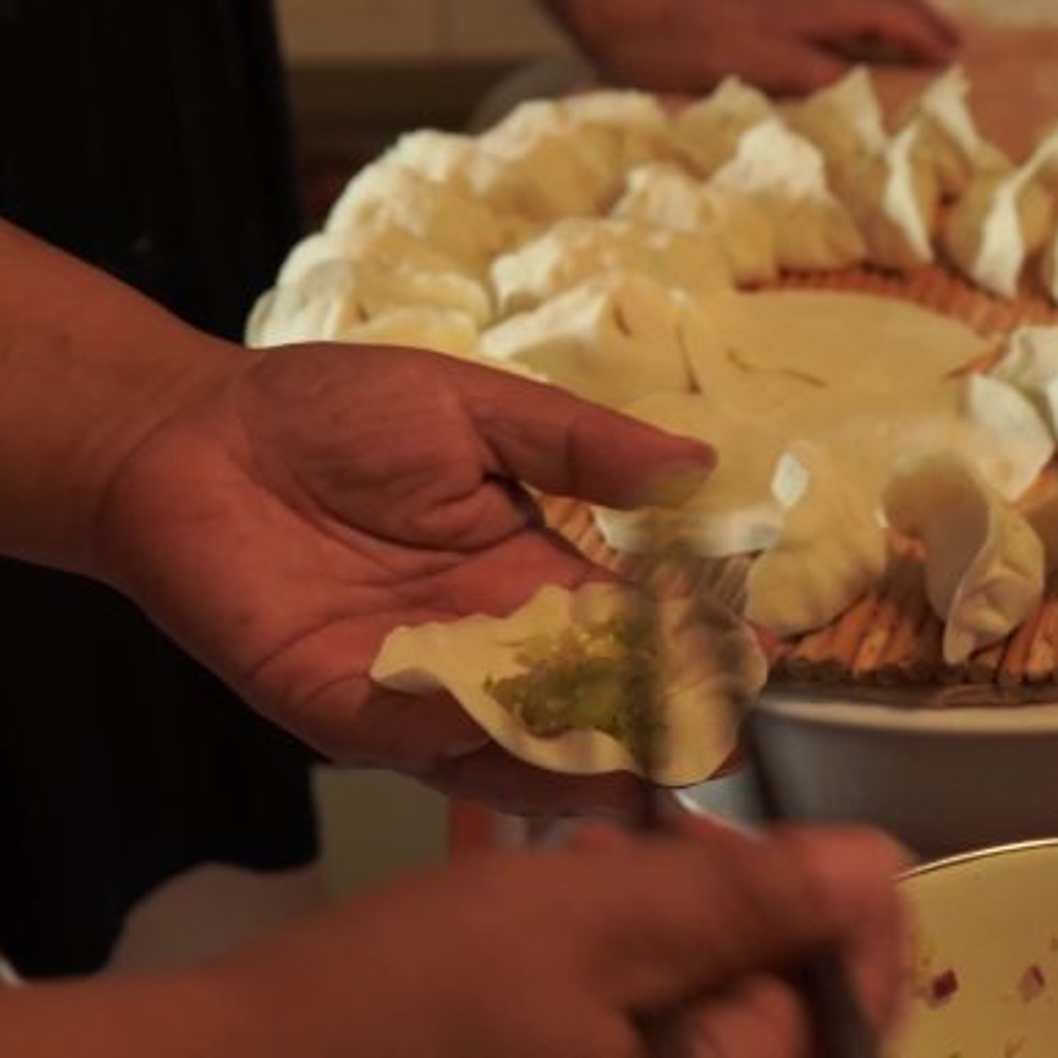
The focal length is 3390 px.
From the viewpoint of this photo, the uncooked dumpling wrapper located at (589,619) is 79.5 cm away.
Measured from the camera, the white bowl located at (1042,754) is 80.9 cm away.
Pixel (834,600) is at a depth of 81.8 cm.
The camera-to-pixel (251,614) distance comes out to 80.1 cm.
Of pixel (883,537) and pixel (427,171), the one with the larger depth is pixel (427,171).
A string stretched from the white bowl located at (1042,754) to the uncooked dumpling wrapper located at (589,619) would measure 11.4 cm.
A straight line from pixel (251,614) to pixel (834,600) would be 14.0 cm long.
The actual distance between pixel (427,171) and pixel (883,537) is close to 27.2 cm.
